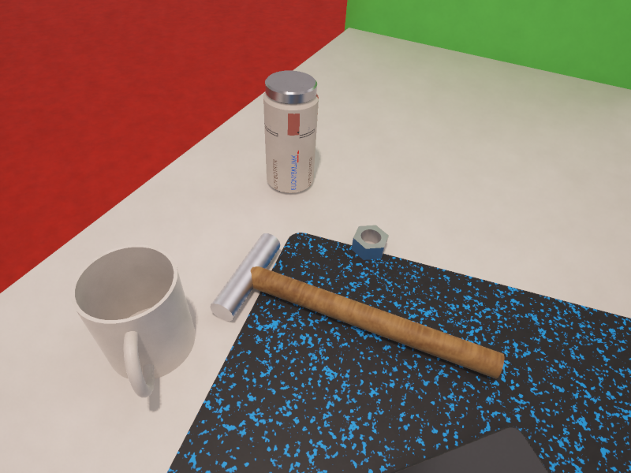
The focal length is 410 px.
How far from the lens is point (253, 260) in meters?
0.446

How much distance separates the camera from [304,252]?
49.4 cm

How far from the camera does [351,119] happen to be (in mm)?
728

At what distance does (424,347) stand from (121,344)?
0.271 meters

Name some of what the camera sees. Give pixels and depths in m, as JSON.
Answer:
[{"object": "jar", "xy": [290, 130], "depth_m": 0.495}, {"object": "nut", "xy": [372, 236], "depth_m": 0.507}, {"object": "mug", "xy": [129, 295], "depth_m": 0.398}, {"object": "hammer", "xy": [345, 311], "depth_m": 0.410}]

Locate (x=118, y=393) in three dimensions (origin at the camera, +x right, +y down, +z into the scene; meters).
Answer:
(-0.176, 0.141, 0.363)

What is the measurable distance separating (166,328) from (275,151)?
272 millimetres

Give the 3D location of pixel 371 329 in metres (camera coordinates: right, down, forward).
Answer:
(0.056, 0.094, 0.406)

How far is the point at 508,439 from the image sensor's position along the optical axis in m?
0.344

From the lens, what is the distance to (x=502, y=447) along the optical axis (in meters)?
0.340

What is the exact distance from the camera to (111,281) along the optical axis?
372mm

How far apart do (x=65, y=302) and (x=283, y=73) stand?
14.08 inches

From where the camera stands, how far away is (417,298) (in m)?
0.454

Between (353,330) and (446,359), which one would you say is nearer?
(446,359)

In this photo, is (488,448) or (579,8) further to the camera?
(579,8)

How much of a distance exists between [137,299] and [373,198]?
0.332m

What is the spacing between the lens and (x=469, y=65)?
0.932 meters
